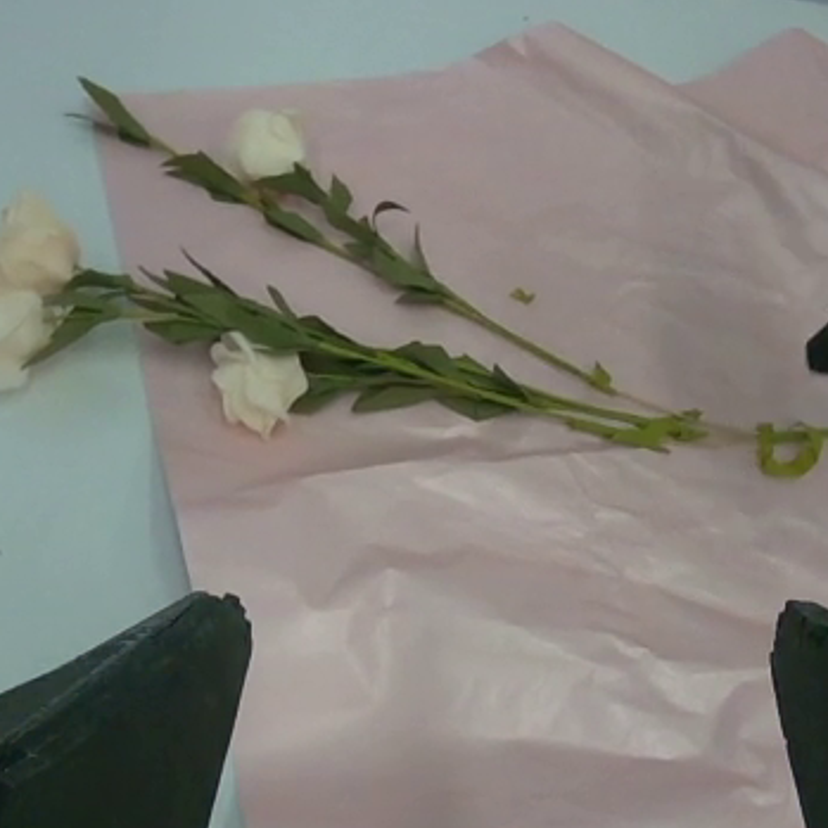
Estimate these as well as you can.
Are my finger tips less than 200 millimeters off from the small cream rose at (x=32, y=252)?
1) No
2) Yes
1
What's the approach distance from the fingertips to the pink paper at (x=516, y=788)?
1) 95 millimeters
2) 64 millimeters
2
